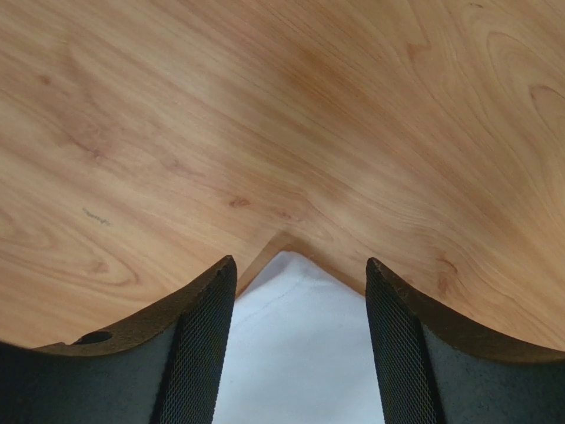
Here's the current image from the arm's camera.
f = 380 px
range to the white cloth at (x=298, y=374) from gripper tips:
104 millimeters
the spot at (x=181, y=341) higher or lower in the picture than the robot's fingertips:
lower
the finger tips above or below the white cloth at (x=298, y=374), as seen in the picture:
above
